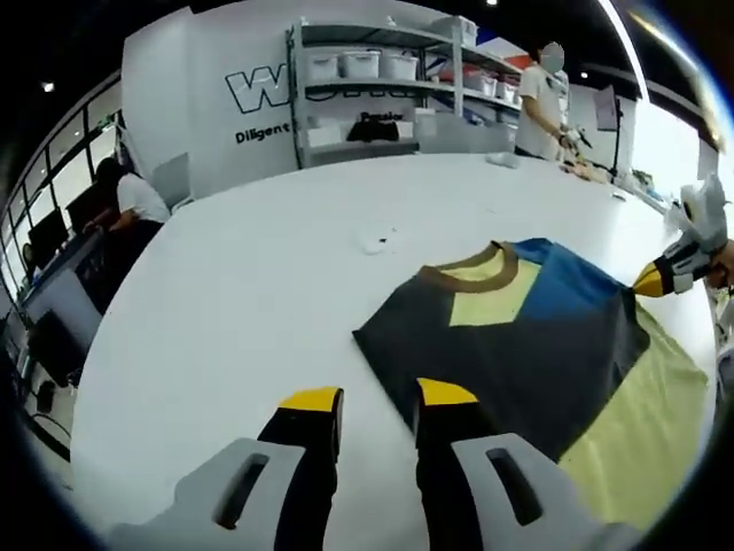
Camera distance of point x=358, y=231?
Close to 35.0 cm.

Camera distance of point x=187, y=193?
Close to 130.7 cm.

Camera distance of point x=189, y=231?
Close to 43.0 cm.

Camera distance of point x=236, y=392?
Close to 15.3 cm.

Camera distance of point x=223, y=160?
Close to 178.2 cm.

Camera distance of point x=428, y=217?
Close to 38.1 cm.

